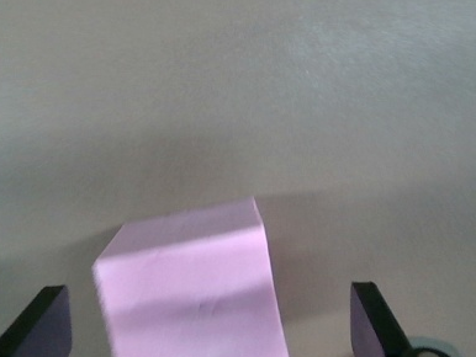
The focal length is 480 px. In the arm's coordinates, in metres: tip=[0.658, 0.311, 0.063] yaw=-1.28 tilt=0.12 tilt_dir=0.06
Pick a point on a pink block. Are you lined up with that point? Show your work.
Pink block: at (196, 320)
Spot straight below the gripper: (211, 282)
Offset right in the image ~ -0.006 m
Offset up in the image ~ -0.014 m
Image right, in the arm's axes = (cos(yaw), sin(yaw)) = (cos(-1.28), sin(-1.28)) = (0.287, -0.958)
Image up, in the arm's axes = (-sin(yaw), cos(yaw)) = (0.958, 0.287)
Move = offset right * image right + offset up * image up = -0.006 * (0.287, -0.958) + (-0.014) * (0.958, 0.287) = (-0.015, 0.002) m
New position = tip + move = (0.658, 0.311) + (-0.015, 0.002) = (0.643, 0.313) m
Length of the move = sqrt((-0.015)**2 + 0.002**2) = 0.015 m
Lined up (within 0.02 m)? 0.015 < 0.02, so yes
